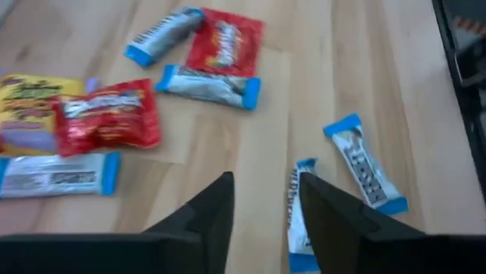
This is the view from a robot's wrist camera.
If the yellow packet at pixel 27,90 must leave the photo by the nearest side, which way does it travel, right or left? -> left
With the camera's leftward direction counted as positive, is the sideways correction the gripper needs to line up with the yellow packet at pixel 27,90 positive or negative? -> positive
